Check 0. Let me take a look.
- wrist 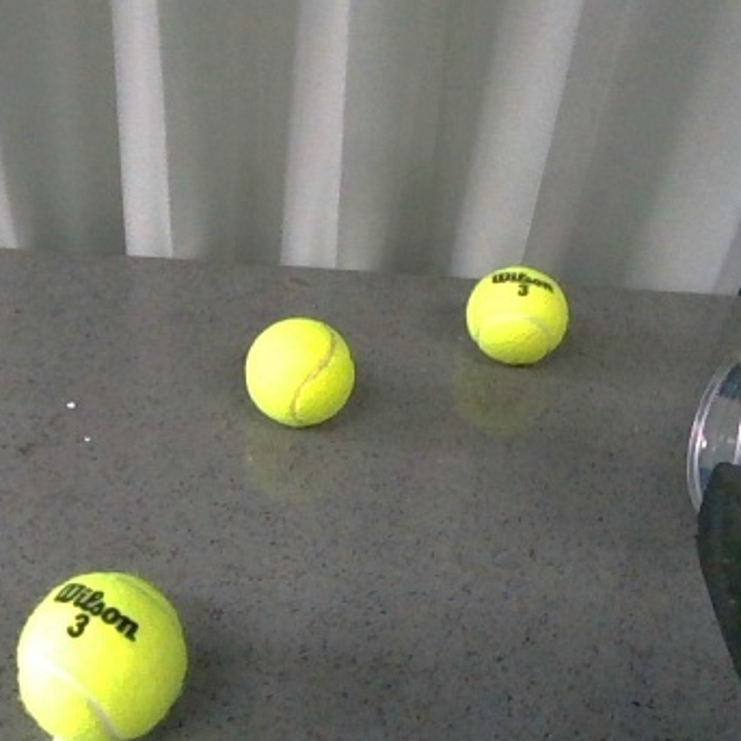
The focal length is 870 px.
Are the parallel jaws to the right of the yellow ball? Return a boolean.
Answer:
True
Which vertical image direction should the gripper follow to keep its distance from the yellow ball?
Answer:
Up.
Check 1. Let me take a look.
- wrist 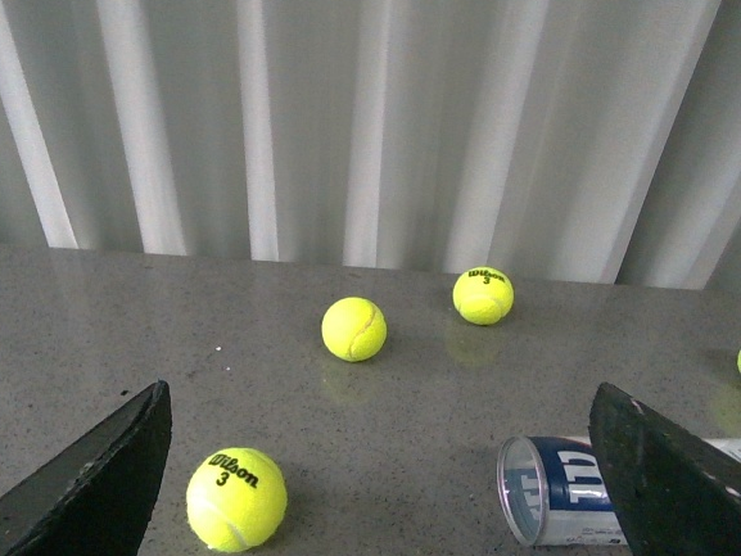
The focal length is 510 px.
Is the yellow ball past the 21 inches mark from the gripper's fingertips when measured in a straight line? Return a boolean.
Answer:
False
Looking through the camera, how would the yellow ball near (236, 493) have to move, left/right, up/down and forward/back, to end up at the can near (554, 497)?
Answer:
8 inches right, then 0 inches down, then 0 inches back.
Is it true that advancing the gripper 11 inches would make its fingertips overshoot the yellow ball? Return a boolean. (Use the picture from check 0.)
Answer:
True
